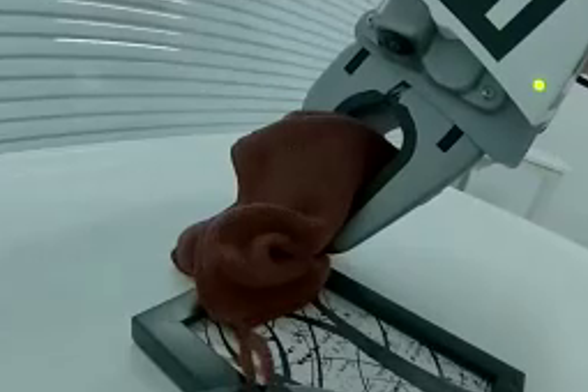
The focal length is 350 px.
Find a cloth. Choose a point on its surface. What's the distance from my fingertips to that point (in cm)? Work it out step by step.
Where the fingertips would meet: at (295, 381), depth ≈ 11.0 cm
Cloth: at (257, 261), depth ≈ 15.8 cm
Forward = object depth − fingertip depth = 15.8 − 11.0 = 4.8 cm
Right of the fingertips ≈ -1.5 cm
Down from the fingertips ≈ -3.5 cm
Total distance = √(forward² + right² + down²) = √(4.8² + (-1.5)² + (-3.5)²) = 6.1 cm
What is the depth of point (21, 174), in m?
0.27
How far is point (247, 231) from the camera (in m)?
0.16
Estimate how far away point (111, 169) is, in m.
0.32
